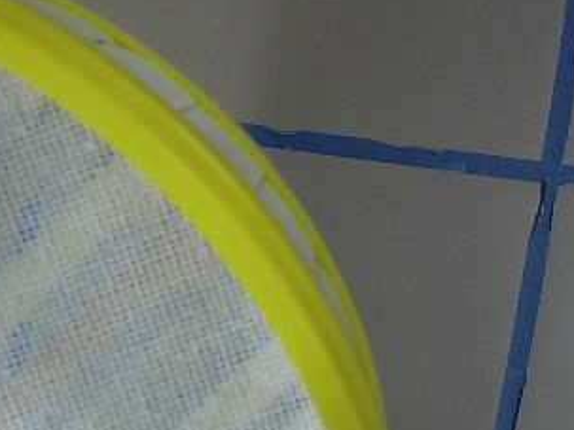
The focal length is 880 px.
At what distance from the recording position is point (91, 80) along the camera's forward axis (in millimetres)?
135

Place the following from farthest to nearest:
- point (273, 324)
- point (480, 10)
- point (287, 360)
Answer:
1. point (480, 10)
2. point (287, 360)
3. point (273, 324)

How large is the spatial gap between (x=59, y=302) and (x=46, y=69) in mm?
65

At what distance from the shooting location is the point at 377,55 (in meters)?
0.394

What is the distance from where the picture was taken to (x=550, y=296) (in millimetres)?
411

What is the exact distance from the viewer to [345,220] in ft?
1.342

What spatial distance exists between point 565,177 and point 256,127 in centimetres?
14.4

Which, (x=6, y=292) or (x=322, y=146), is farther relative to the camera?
(x=322, y=146)

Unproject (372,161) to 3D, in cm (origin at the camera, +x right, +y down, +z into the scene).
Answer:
(3.9, -2.4, 40.3)

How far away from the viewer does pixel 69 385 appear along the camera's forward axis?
190 mm

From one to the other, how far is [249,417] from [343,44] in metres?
0.248

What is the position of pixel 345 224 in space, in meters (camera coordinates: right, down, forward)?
(0.028, 0.004, 0.409)

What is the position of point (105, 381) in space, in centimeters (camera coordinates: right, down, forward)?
(-3.9, 3.6, 18.8)

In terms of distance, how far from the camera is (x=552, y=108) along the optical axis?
0.394 m

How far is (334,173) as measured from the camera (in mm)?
405

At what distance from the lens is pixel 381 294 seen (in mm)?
416

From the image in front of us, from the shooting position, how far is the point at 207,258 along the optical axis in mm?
170

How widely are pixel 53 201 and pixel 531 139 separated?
0.896ft

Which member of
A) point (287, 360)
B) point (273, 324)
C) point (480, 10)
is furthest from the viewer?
point (480, 10)

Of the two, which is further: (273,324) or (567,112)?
(567,112)

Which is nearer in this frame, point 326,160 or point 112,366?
point 112,366

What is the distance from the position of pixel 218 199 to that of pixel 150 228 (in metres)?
0.043

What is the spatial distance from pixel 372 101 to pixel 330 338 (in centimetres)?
27.0
